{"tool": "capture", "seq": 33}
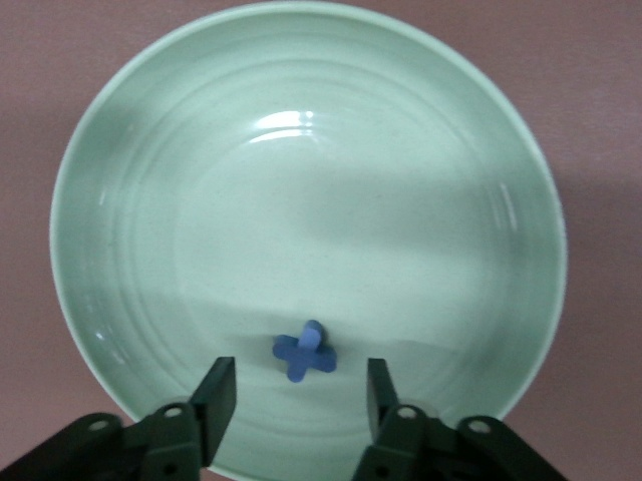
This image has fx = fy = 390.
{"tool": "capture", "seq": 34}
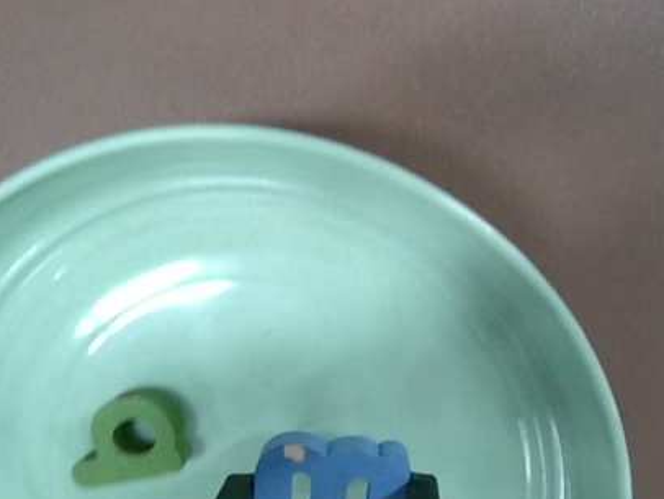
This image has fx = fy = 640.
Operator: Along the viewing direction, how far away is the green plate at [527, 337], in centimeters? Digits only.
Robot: 15.2
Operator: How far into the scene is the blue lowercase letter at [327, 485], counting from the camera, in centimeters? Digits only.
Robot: 14.0
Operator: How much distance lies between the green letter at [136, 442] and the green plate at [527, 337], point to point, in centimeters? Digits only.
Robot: 11.0
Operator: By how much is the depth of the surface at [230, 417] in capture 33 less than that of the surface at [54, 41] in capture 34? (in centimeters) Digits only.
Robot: 2.3
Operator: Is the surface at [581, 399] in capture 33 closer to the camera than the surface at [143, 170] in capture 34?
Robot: no
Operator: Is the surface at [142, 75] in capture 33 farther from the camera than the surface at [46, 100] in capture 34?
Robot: no
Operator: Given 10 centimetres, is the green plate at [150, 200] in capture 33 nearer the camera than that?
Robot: no
